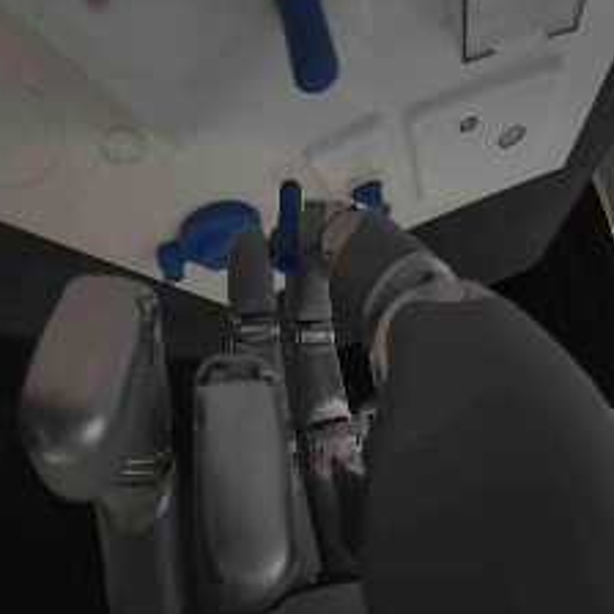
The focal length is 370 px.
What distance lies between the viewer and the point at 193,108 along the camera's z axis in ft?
0.53

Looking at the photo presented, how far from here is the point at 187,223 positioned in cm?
24.8

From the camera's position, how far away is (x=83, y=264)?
9.95 inches

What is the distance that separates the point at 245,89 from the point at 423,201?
202mm

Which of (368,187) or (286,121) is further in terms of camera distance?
(368,187)

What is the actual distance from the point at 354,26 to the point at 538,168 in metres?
0.27

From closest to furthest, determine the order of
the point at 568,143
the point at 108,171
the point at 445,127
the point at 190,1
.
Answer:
the point at 190,1
the point at 108,171
the point at 445,127
the point at 568,143

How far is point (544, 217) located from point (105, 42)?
521 millimetres

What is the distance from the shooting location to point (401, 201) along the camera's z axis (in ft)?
0.99

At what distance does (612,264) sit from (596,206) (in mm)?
204

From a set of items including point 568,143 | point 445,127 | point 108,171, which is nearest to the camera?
point 108,171

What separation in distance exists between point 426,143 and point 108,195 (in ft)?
0.66

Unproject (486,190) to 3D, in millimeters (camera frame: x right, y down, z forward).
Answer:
(169, -95, 324)

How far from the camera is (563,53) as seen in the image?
17.9cm

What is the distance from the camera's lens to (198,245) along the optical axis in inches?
10.03

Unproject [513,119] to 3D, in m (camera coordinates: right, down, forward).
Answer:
(0.142, -0.113, 0.227)

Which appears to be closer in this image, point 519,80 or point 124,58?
point 124,58

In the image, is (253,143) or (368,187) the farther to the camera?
(368,187)

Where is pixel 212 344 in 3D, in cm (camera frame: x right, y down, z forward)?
(-12.5, 3.7, 48.4)

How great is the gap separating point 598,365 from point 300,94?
1.49 metres

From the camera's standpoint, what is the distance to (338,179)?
0.25 metres

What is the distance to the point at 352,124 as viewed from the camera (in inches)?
8.53

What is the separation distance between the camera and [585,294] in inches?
46.49
